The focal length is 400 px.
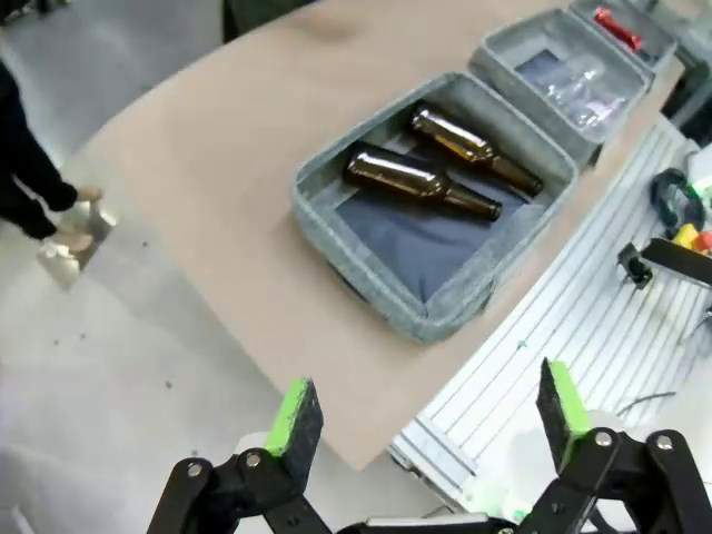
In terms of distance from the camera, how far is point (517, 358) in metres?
0.585

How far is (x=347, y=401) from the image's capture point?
1.356ft

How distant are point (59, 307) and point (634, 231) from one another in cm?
179.5

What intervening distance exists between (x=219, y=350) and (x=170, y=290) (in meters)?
0.282

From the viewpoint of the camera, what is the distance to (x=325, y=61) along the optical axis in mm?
572

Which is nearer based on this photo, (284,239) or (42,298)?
(284,239)

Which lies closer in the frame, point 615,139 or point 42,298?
point 615,139

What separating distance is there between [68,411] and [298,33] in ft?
4.550

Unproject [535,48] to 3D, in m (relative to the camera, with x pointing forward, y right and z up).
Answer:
(0.604, 0.325, 0.408)

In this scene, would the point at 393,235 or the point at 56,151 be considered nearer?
the point at 393,235

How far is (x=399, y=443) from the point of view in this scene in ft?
1.752

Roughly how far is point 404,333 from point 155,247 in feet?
4.009

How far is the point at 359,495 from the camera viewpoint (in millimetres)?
1115

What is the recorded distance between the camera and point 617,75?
1.810ft

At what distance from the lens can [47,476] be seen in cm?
101.3

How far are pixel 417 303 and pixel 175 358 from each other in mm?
1060

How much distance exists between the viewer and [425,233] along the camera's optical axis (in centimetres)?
47.2

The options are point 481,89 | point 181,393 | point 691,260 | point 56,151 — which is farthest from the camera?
point 56,151

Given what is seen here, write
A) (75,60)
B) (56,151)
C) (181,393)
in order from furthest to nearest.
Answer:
(75,60) → (56,151) → (181,393)

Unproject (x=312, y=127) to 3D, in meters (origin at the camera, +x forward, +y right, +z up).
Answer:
(0.526, -0.061, 0.199)

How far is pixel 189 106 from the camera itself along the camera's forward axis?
20.89 inches

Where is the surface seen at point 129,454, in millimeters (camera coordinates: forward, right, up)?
(1099, -756, -603)

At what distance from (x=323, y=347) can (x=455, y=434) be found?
0.858ft
